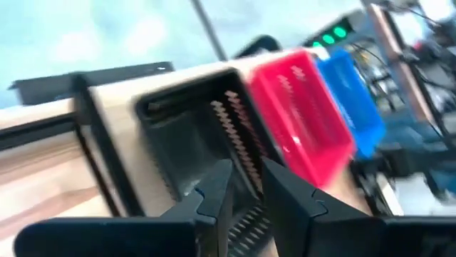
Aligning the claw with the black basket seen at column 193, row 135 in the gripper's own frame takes 0.05 m left and 0.03 m down.
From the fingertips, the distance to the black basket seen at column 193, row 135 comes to 0.15 m.
